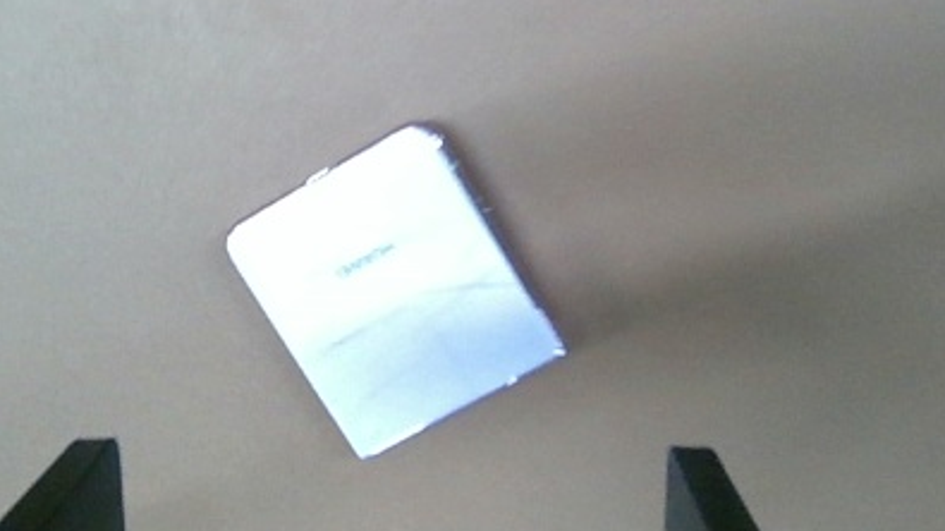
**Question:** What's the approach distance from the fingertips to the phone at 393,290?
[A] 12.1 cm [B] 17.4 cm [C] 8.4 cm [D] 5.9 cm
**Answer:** [A] 12.1 cm

